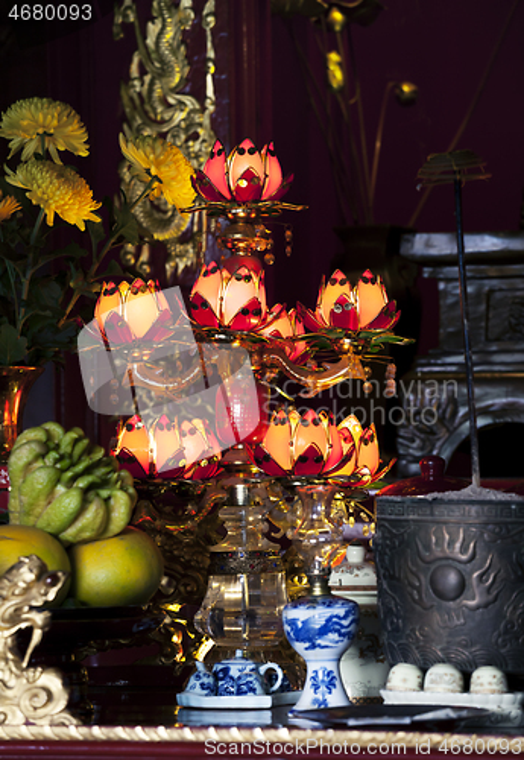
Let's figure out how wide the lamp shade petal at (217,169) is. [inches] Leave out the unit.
1.3
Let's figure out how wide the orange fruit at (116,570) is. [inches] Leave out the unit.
3.4
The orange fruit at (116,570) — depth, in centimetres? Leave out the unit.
141.0
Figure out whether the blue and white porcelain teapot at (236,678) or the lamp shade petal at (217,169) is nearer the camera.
blue and white porcelain teapot
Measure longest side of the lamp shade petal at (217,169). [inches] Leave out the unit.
2.3
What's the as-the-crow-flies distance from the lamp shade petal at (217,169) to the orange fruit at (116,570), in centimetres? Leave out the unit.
49.4
